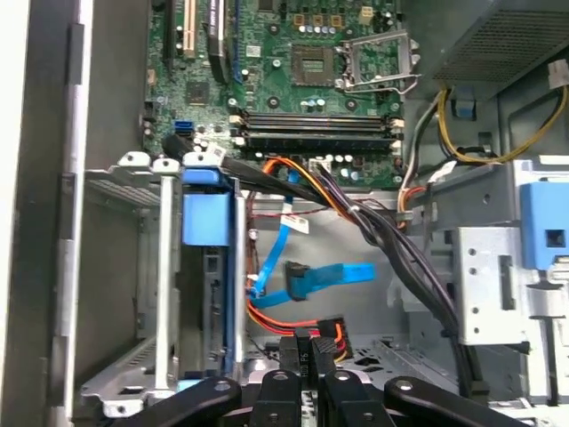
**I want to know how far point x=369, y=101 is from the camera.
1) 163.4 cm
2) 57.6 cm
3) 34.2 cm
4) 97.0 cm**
3)

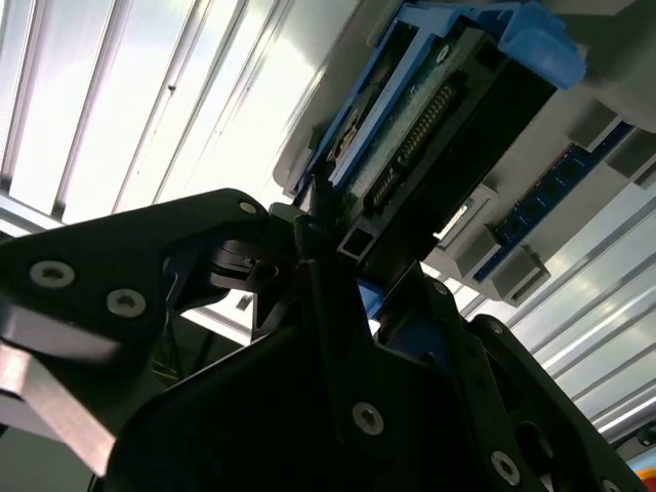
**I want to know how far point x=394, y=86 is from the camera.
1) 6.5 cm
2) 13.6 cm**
2)

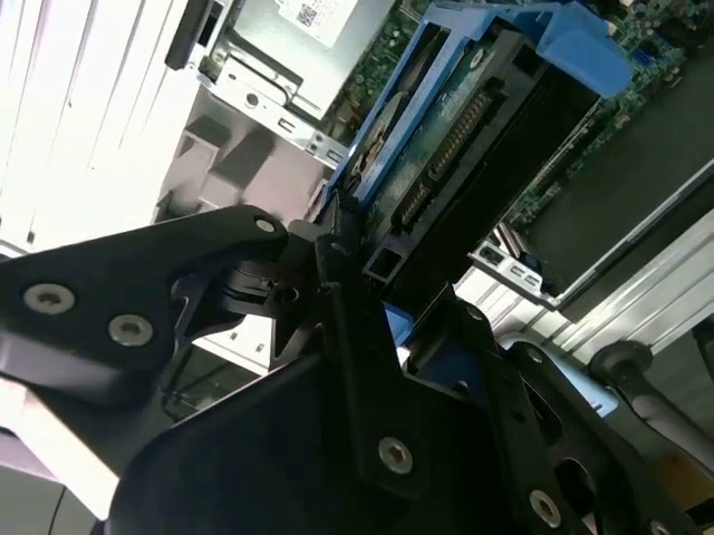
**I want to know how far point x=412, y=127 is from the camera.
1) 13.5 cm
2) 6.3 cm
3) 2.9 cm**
1)

